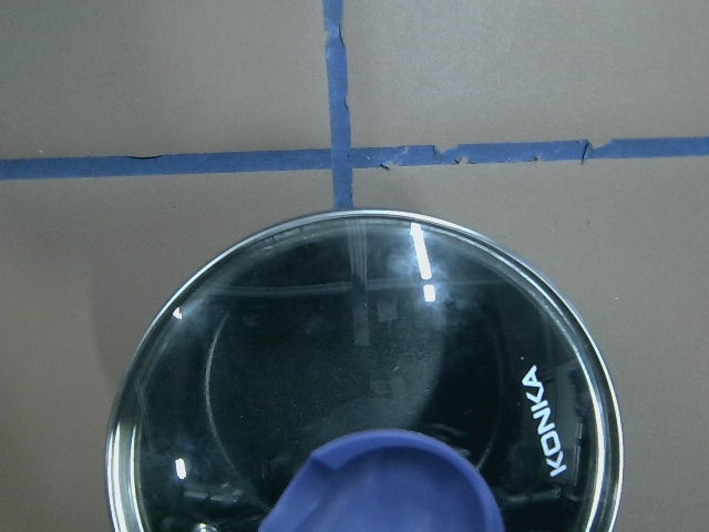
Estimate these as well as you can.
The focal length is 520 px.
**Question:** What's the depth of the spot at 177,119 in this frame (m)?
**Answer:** 0.253

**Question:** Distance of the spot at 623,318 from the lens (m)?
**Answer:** 0.272

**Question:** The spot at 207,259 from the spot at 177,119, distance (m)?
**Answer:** 0.070

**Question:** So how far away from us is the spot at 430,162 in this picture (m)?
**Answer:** 0.261

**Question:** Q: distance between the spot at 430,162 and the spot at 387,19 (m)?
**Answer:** 0.073

